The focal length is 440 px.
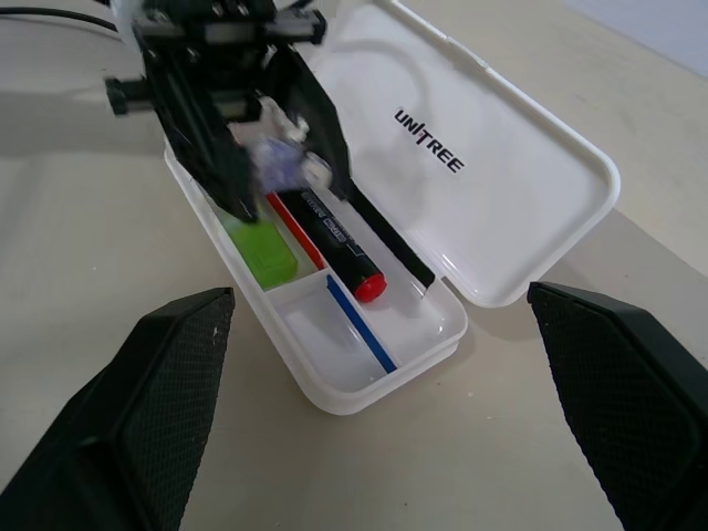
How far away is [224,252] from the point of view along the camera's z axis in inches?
8.99

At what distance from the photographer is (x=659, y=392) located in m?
0.061

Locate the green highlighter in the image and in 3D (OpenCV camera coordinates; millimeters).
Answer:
(264, 248), at (-43, -9, 229)

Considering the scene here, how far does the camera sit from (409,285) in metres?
0.246

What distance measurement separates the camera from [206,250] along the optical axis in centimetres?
23.5

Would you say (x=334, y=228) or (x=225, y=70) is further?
(x=334, y=228)

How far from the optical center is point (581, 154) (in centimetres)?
20.4

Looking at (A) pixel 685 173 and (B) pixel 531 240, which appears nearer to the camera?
(B) pixel 531 240

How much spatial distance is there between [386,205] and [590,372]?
20.7cm

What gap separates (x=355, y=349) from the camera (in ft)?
0.701

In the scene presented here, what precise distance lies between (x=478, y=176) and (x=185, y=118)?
152mm

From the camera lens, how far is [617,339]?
7.0cm

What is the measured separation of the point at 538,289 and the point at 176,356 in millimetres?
78

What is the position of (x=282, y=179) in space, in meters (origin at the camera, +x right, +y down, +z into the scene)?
(-0.027, -0.036, 0.185)

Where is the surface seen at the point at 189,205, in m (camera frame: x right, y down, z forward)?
(-0.091, -0.035, 0.252)

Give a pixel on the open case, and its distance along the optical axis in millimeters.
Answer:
(521, 210), 226 millimeters

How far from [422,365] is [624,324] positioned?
14.3 centimetres

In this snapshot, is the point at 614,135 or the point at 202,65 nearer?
the point at 202,65

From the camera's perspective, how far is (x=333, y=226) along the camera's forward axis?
24.0 centimetres
